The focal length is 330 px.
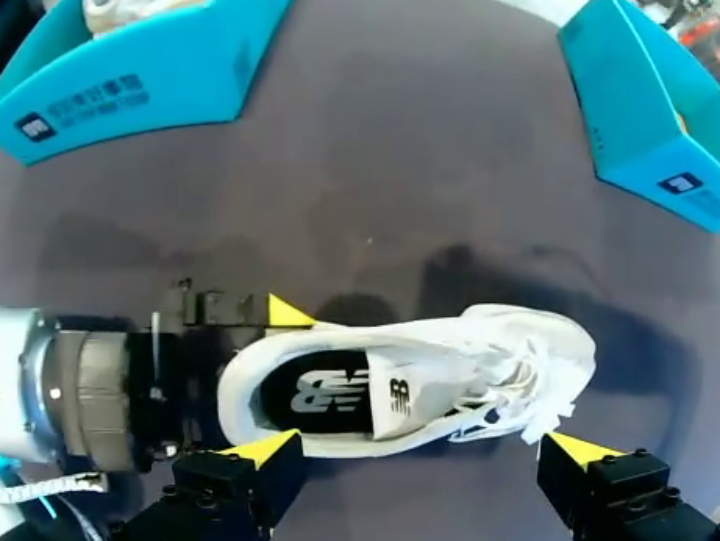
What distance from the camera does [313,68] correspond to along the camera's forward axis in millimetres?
304

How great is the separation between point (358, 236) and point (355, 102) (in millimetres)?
142

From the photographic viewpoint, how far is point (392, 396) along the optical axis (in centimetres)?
16.3

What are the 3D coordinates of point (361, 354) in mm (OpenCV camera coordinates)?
(0, 56, 219)

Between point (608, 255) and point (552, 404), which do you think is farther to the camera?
point (608, 255)

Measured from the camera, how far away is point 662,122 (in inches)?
7.97

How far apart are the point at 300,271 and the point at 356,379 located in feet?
0.324

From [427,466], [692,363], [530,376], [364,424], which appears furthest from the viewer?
[692,363]

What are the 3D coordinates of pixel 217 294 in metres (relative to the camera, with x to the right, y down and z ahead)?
(-0.094, 0.013, 0.201)

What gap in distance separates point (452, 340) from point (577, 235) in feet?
0.777

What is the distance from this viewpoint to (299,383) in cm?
20.9

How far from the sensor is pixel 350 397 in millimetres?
213

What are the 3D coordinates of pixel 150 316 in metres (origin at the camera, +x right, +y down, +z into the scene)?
(-0.187, 0.032, 0.246)

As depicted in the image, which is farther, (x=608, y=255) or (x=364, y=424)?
(x=608, y=255)

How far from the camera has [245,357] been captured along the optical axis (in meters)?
0.155

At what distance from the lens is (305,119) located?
0.953 ft

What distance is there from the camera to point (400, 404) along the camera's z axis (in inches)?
6.49

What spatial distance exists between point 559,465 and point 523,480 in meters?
0.240

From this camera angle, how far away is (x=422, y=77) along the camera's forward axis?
1.030 feet

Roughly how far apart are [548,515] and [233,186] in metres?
0.459

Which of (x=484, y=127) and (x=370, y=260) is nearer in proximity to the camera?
(x=370, y=260)

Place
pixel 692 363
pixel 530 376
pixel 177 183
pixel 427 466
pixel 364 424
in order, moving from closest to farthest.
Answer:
pixel 530 376
pixel 364 424
pixel 427 466
pixel 177 183
pixel 692 363

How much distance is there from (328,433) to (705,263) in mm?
633
